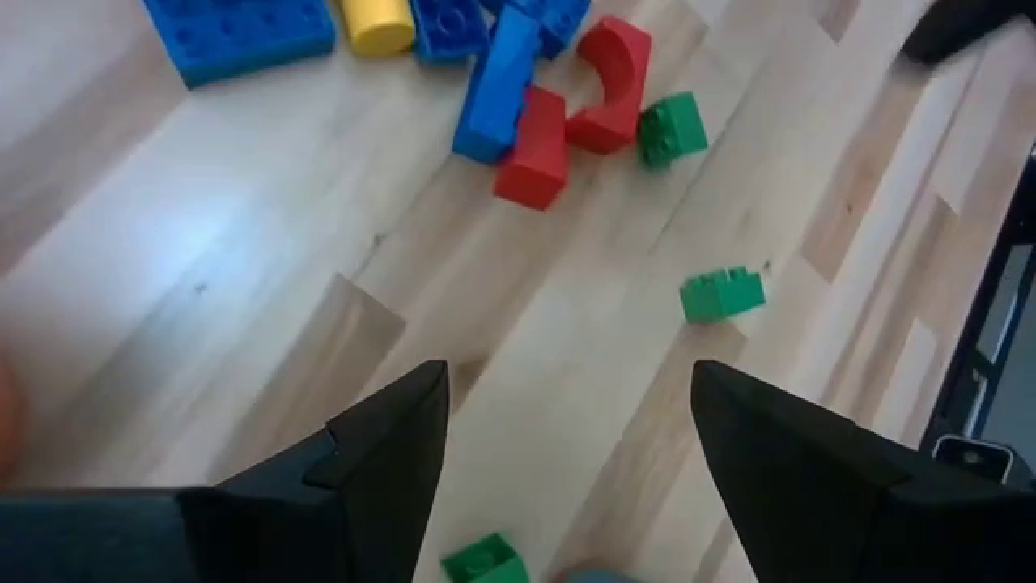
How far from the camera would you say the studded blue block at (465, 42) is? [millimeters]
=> About 241 millimeters.
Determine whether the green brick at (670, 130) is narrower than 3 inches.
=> Yes.
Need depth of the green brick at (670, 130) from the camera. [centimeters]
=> About 27.8 centimeters.
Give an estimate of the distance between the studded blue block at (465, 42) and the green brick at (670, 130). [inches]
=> About 4.5 inches.
